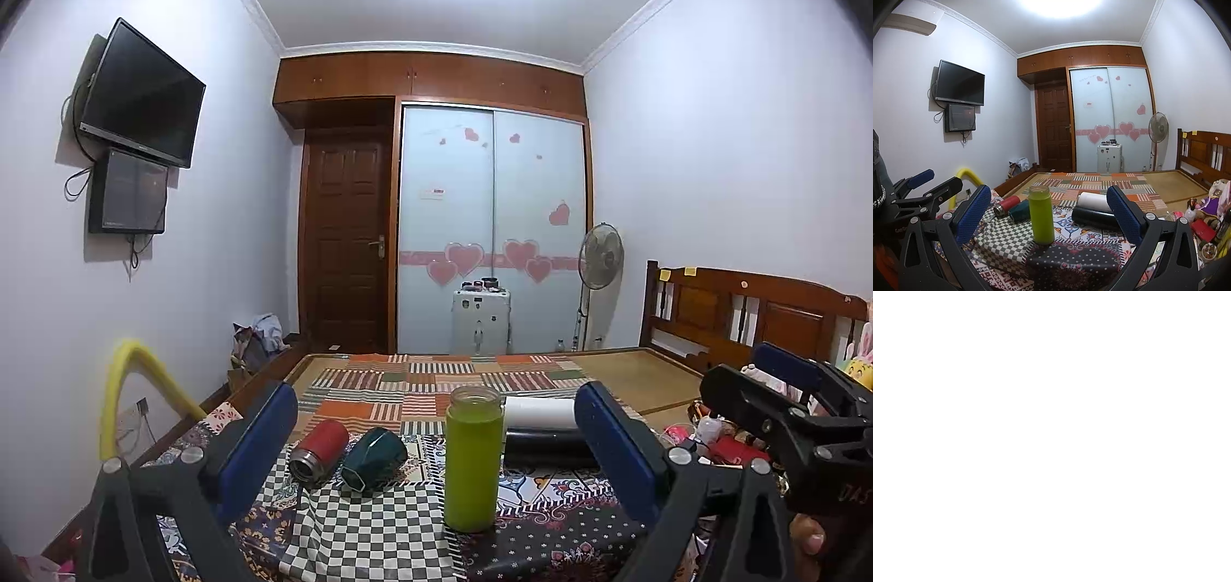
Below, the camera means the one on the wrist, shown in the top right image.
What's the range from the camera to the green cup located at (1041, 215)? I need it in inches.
~12.9 in

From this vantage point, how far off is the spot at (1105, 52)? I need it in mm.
~1902 mm

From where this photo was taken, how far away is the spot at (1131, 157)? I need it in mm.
~2068 mm

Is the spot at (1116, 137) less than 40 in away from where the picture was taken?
no

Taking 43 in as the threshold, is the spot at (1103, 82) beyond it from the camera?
yes

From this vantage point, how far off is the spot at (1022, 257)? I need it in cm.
~28.2 cm

